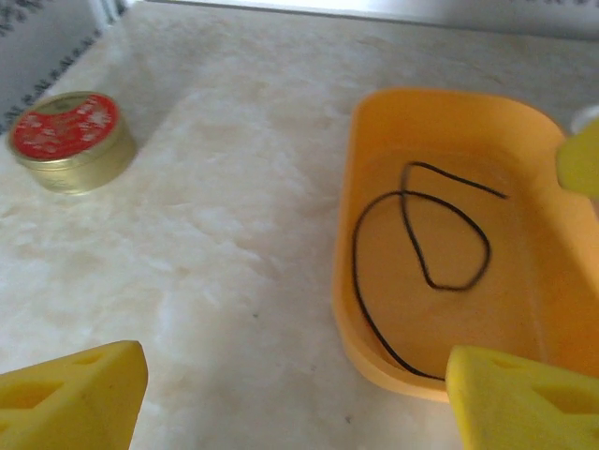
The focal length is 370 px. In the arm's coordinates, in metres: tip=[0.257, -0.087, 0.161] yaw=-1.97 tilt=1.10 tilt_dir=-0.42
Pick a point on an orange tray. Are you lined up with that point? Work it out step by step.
Orange tray: at (374, 123)
Spot straight below the gripper: (286, 441)
Error right in the picture ≈ 0.071 m
Error up in the picture ≈ 0.236 m
Picture right, in the arm's axes = (cos(yaw), sin(yaw)) = (cos(-1.97), sin(-1.97)) = (-0.389, -0.921)
Picture up, in the arm's axes = (-sin(yaw), cos(yaw)) = (0.921, -0.389)
Move = error right × picture right + error up × picture up = 0.071 × (-0.389, -0.921) + 0.236 × (0.921, -0.389) = (0.190, -0.157) m
Target = tip + move = (0.257, -0.087) + (0.190, -0.157) = (0.447, -0.244) m
Length of the move = √(0.190² + (-0.157)²) = 0.246 m
Lined up (within 0.02 m)? 0.246 ≥ 0.02, so no
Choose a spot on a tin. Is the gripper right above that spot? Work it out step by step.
Tin: at (65, 141)
Spot straight below the gripper: (286, 441)
Error right in the picture ≈ -0.193 m
Error up in the picture ≈ 0.217 m
Picture right, in the arm's axes = (cos(yaw), sin(yaw)) = (cos(-1.97), sin(-1.97)) = (-0.389, -0.921)
Picture up, in the arm's axes = (-sin(yaw), cos(yaw)) = (0.921, -0.389)
Move = error right × picture right + error up × picture up = -0.193 × (-0.389, -0.921) + 0.217 × (0.921, -0.389) = (0.275, 0.093) m
Target = tip + move = (0.257, -0.087) + (0.275, 0.093) = (0.532, 0.006) m
Length of the move = √(0.275² + 0.093²) = 0.290 m
Lined up (within 0.02 m)? 0.290 ≥ 0.02, so no
